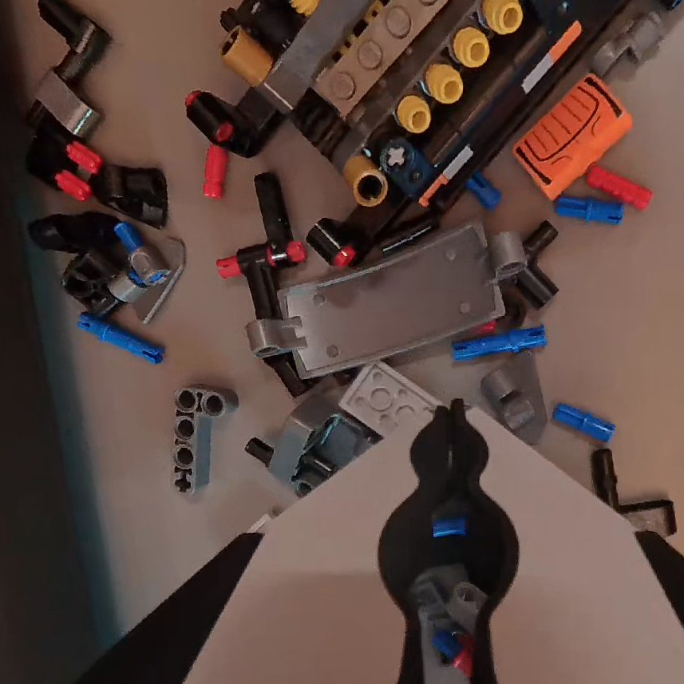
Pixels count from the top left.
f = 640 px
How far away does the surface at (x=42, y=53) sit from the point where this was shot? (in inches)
It's roughly 7.9 inches from the lens.
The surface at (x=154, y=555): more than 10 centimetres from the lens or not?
yep
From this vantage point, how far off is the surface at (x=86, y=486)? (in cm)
Approximately 20.6 centimetres.
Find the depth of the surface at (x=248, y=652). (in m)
That's 0.073 metres.
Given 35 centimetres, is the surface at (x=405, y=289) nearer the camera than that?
yep
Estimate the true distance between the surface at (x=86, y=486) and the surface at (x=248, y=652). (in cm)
About 14.9 centimetres apart.
